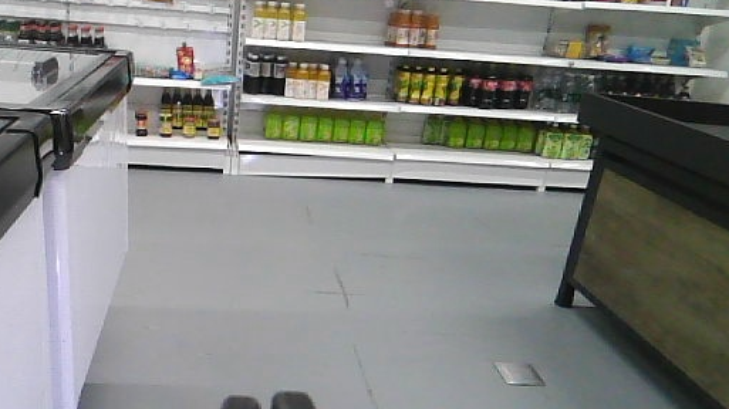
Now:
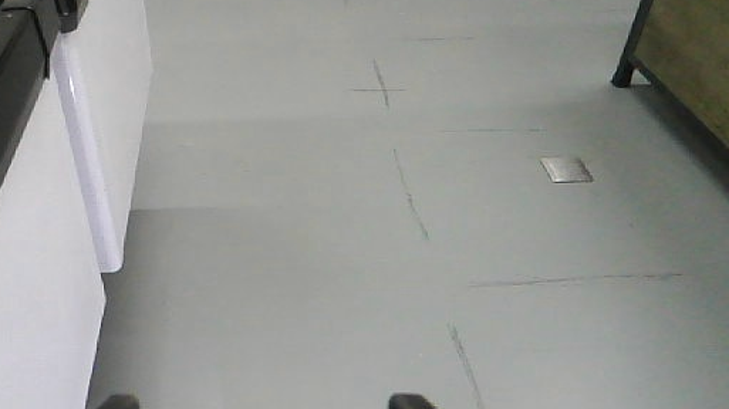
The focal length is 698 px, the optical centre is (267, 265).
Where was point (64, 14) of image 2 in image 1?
[60, 154]
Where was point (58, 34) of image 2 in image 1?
[51, 170]
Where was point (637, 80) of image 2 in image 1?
[578, 301]
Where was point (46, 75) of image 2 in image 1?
[36, 194]
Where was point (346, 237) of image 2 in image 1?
out of view
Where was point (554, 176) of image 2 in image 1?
[508, 379]
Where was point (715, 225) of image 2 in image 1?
out of view
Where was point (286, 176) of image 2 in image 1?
[247, 362]
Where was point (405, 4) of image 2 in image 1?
[364, 227]
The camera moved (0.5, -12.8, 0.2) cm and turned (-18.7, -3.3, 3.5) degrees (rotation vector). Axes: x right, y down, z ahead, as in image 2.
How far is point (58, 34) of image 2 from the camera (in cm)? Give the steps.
Same point in image 1: (51, 170)
Lens distortion: small
Without the rotation = (51, 170) rotated by (18.7, 3.3, -3.5) degrees = (62, -64)
Disparity in y = -64 - 34 = -98 px
Pixels from centre = -64 - 265 = -329 px
Depth = (focal length · move down - pixels from centre · move ahead) / disparity = (698 · (-12.8) - (-329) · 0.2) / (-98) = (-8934.4 - (-65.8)) / (-98) = -8868.6 / (-98) = 90.5 cm
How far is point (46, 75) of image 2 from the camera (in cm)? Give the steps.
Same point in image 1: (36, 194)
Lens distortion: small
Without the rotation = (36, 194) rotated by (18.7, 3.3, -3.5) degrees = (50, -35)
Disparity in y = -35 - 75 = -110 px
Pixels from centre = -35 - 265 = -300 px
Depth = (focal length · move down - pixels from centre · move ahead) / disparity = (698 · (-12.8) - (-300) · 0.2) / (-110) = (-8934.4 - (-60)) / (-110) = -8874.4 / (-110) = 80.7 cm
